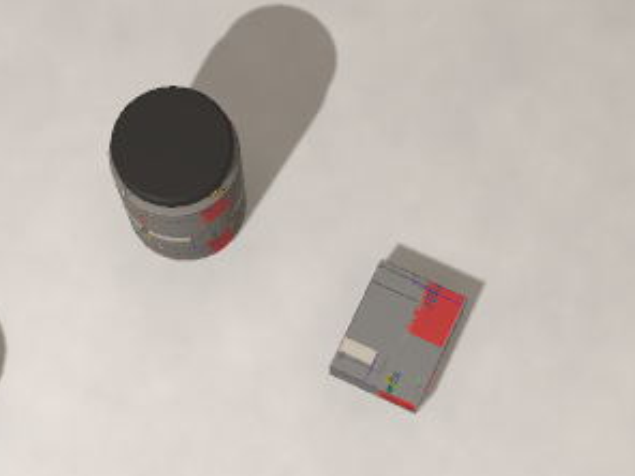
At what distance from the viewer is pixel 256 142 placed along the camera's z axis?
3.646 ft

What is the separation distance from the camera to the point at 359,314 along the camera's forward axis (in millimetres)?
1048

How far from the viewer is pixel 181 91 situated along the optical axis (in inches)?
38.49

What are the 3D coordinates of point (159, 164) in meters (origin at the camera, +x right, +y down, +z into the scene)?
(-0.101, -0.047, 0.964)

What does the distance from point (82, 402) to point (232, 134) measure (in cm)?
23.0

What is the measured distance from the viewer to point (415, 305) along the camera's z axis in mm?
1050

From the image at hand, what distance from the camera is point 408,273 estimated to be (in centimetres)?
105.7

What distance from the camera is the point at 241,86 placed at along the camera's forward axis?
112.3cm

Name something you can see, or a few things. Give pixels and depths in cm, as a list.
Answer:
- jar (179, 172): 96.2 cm
- box (397, 335): 104.4 cm

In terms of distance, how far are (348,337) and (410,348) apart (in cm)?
4.4

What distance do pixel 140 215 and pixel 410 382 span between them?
0.717 ft

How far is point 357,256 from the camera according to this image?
1.087 metres

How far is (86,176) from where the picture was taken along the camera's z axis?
3.618 ft

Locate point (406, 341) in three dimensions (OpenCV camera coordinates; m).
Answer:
(0.062, 0.073, 1.043)
